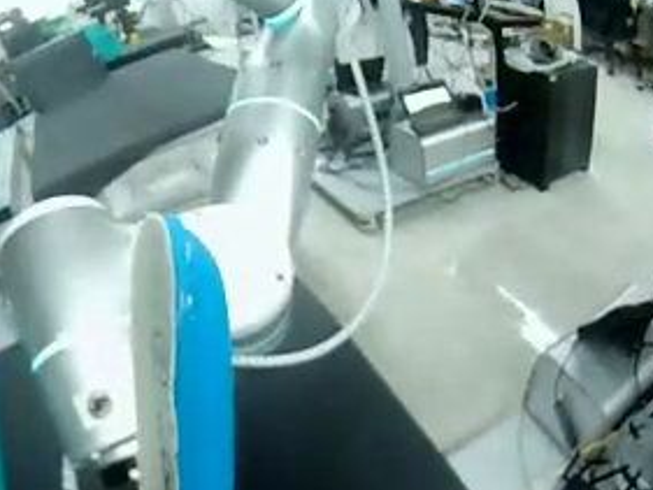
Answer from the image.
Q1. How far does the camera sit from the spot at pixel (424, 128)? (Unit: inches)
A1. 74.7 inches

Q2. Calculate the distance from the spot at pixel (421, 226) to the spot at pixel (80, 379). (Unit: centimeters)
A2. 174.0 centimeters

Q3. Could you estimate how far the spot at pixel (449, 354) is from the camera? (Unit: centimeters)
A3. 140.0 centimeters

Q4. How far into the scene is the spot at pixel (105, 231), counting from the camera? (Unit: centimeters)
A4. 32.7 centimeters

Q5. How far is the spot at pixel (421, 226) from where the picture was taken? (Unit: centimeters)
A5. 192.0 centimeters

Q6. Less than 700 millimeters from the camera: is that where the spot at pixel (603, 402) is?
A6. nope

